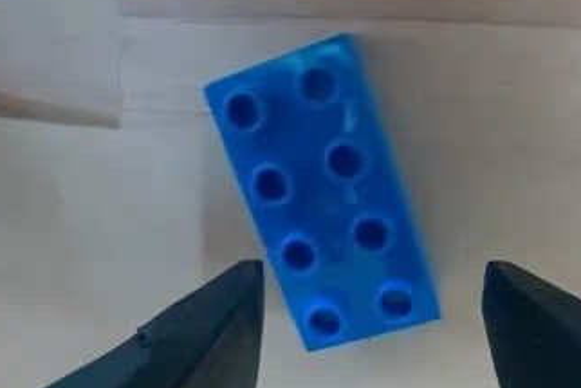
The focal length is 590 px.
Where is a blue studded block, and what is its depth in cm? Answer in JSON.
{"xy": [322, 192], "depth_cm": 12.0}
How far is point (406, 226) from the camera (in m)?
0.120
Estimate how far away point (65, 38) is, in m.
0.141
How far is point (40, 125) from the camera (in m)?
0.148
